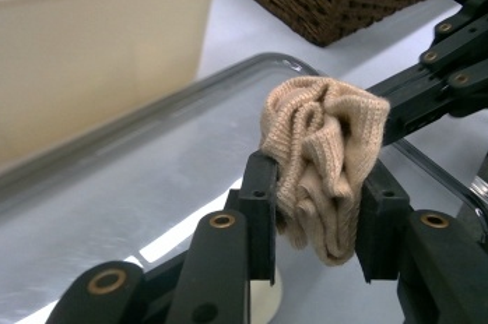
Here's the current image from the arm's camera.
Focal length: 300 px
The sock — how wide is it in reality? Answer in a sentence.
The sock has a width of 3.0 cm.

Okay, the shiny metal tray versus the sock: which one's closer to the camera? Answer in a sentence.
When the shiny metal tray and the sock are compared by distance to the camera, the closer is the sock.

How long would a straight line from the shiny metal tray @ (88, 219) to the sock @ (322, 162) be? Answer in a sentence.
The actual distance between the shiny metal tray and the sock is close to 10.8 cm.

